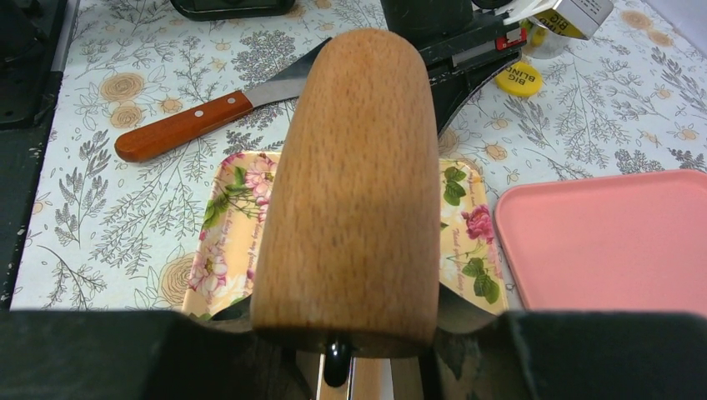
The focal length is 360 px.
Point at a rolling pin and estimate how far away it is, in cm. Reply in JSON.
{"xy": [350, 192], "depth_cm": 6.5}
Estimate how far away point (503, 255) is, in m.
0.281
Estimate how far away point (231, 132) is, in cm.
32.3
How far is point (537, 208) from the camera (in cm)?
29.9
